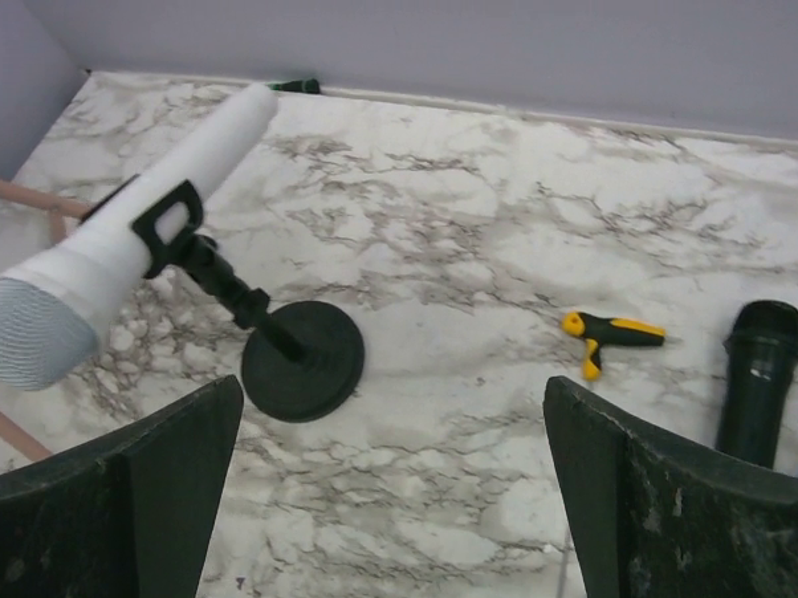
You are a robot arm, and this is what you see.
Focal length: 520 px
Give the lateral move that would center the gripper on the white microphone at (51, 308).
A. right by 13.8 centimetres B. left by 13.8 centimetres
B.

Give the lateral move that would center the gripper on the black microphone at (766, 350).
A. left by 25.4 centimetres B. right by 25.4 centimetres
B.

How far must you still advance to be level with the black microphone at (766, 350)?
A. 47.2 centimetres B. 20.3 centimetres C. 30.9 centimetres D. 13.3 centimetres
D.

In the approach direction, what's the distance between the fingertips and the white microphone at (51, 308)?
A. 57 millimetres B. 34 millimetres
A.

